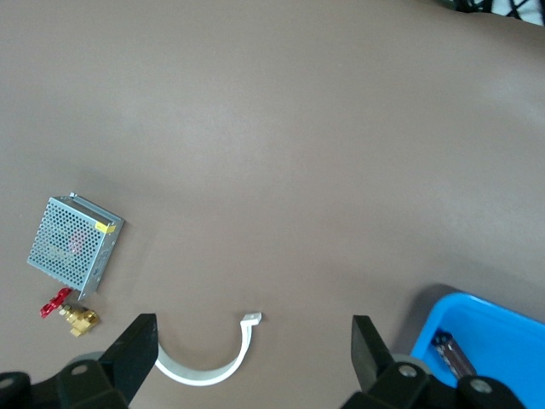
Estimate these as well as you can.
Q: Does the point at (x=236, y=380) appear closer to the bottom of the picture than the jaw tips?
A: Yes
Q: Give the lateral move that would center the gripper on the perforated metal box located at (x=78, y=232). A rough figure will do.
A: Left: 274mm
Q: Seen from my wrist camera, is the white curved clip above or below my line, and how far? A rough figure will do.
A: Down: 216mm
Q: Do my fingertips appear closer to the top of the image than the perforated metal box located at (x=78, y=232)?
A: No
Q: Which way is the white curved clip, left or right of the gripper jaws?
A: Left
